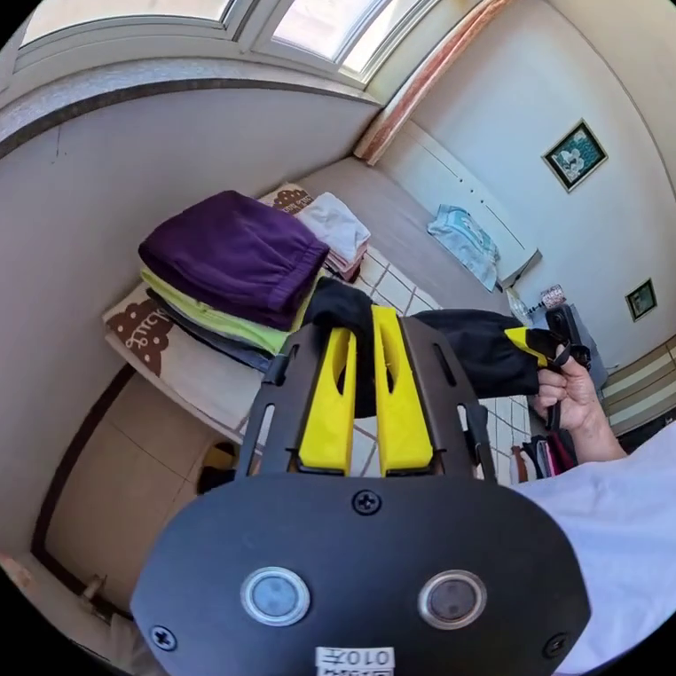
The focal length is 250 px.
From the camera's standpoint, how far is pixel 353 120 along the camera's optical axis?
1207 mm

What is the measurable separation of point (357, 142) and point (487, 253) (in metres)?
1.53

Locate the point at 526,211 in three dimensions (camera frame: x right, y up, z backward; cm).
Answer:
(192.1, 125.1, -186.2)

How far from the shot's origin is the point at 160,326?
53.0 centimetres

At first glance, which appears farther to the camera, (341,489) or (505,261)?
(505,261)

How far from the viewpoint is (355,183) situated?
151.1 centimetres

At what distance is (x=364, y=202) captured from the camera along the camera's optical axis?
55.87 inches

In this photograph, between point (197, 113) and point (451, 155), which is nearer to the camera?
point (197, 113)

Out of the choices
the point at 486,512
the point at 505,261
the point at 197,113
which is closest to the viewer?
the point at 486,512

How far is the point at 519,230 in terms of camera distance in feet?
6.52

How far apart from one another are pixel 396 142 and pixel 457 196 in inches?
31.16

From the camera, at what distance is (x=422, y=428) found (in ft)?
0.23

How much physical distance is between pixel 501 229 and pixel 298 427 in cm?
281.3

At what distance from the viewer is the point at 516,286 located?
2455mm

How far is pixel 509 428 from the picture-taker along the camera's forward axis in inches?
44.57

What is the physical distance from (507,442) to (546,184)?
2.41 m

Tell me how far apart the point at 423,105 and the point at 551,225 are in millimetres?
1806

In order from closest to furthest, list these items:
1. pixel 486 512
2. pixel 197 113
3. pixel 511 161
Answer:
pixel 486 512, pixel 197 113, pixel 511 161

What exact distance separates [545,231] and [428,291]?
1991 millimetres

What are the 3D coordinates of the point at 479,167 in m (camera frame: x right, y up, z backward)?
(1.335, 1.600, -1.759)

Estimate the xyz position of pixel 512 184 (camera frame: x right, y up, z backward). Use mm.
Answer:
(1697, 1462, -1750)

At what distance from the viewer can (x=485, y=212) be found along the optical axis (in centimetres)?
199.0

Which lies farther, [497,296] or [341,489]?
[497,296]
